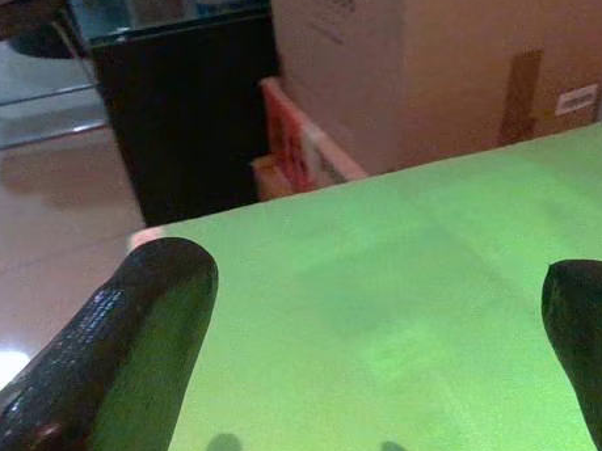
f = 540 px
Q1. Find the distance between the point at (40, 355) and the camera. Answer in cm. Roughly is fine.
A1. 7 cm

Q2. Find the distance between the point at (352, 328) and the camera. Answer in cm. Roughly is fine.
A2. 31 cm

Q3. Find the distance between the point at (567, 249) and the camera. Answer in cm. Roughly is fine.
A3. 36 cm

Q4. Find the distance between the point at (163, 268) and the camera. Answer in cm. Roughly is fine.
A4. 9 cm

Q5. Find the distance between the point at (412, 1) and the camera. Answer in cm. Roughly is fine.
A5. 45 cm

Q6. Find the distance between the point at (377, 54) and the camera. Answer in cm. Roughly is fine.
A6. 52 cm

